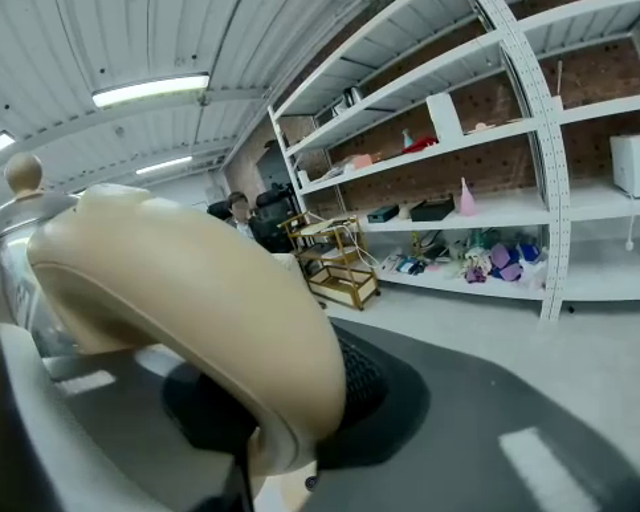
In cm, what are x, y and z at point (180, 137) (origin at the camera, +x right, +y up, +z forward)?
(-266.2, 219.7, 288.6)

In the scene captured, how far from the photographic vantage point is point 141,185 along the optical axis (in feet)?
12.204

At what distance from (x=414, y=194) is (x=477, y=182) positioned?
56.3cm

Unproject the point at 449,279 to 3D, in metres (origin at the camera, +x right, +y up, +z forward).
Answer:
(0.833, -0.169, 1.203)

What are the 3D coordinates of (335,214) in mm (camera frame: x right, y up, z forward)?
(209, 533, 2543)

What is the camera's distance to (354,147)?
1882 mm

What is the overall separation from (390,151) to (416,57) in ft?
2.735

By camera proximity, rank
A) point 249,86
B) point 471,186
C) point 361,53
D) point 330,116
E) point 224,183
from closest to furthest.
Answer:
point 361,53 < point 471,186 < point 330,116 < point 249,86 < point 224,183

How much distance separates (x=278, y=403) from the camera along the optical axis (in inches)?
2.94

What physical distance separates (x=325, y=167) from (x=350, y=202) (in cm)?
54.0

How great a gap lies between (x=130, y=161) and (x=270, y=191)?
3.265 meters

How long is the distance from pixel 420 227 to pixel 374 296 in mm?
722

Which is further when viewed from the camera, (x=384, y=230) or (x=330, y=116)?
(x=330, y=116)

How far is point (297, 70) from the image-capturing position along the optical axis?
1791mm

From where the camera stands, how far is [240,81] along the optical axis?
2.026 meters

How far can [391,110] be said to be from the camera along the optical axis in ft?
4.349

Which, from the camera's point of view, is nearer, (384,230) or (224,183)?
(384,230)

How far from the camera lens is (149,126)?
2.065 m

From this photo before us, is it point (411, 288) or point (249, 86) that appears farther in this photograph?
point (249, 86)

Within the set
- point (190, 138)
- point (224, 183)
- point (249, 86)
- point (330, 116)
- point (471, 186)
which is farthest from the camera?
point (224, 183)

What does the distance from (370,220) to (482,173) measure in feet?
3.091

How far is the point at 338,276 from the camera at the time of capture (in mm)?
2023

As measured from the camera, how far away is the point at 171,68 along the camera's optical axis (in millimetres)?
1235
